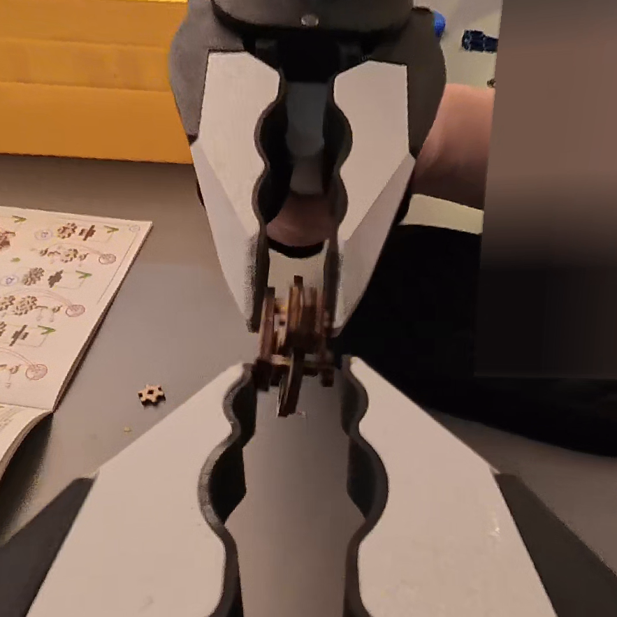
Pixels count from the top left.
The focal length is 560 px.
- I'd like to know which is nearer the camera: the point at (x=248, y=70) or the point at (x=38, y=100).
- The point at (x=248, y=70).
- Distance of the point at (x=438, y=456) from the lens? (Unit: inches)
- 3.8 inches.
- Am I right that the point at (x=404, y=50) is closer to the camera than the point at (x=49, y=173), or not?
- Yes.
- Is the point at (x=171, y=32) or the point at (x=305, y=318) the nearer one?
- The point at (x=305, y=318).
